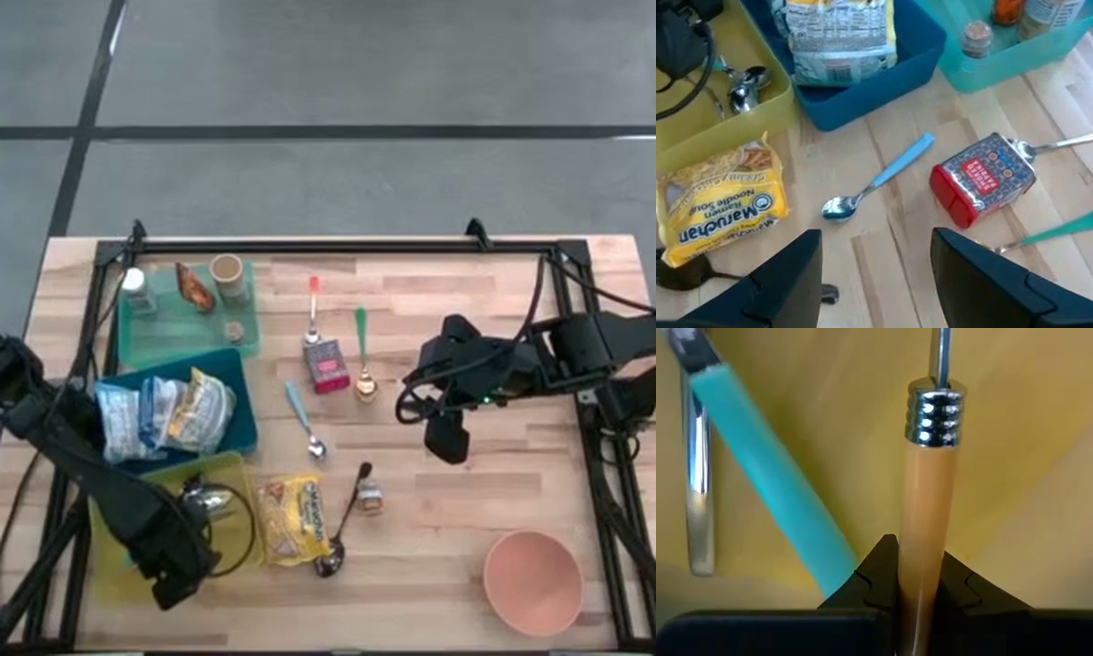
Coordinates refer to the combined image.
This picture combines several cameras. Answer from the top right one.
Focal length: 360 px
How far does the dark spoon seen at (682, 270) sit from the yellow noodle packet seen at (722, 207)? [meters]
0.075 meters.
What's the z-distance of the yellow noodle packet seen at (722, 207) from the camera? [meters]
0.358 meters.
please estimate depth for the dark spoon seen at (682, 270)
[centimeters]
35.7 centimeters.
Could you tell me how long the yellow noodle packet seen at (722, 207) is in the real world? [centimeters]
13.1 centimeters.
